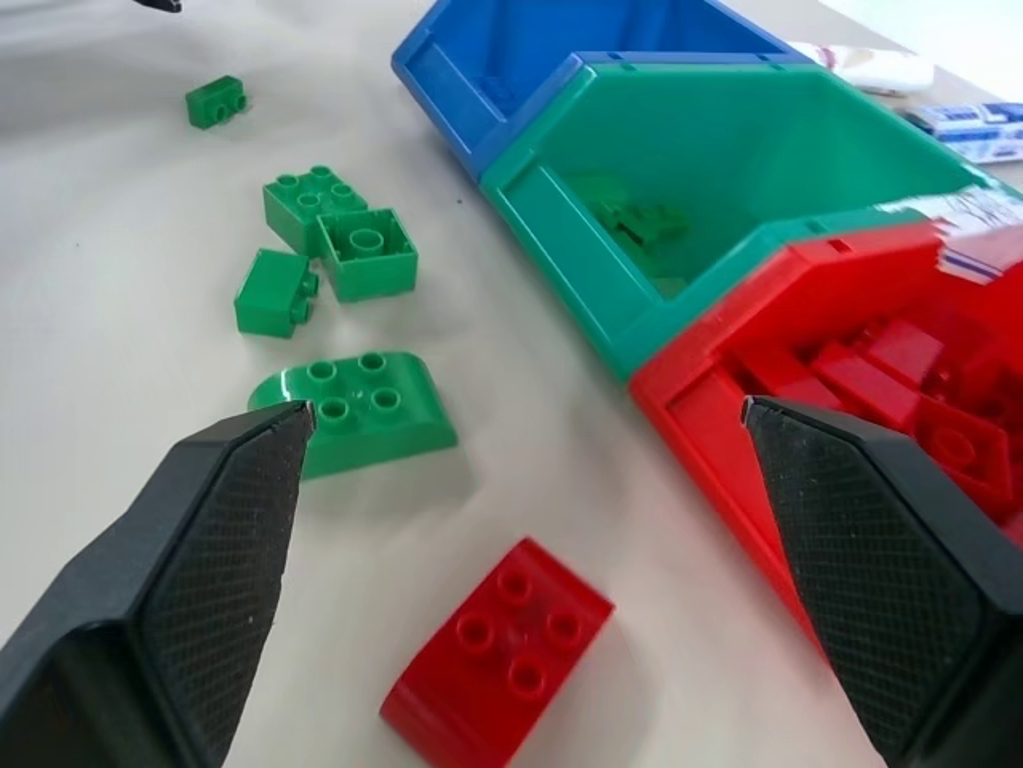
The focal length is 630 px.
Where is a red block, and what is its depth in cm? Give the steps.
Position in the image: (497, 652)
Opposite edges: (444, 623), (549, 705)
Size in pixels = √((549 - 444)² + (705 - 623)²) = 133 px
True size ≈ 3.0 cm
Depth = focal length · true size / size in pixels = 630 · 3.0 / 133 = 14.2 cm
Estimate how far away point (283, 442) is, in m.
0.089
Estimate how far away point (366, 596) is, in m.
0.171
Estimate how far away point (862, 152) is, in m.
0.282
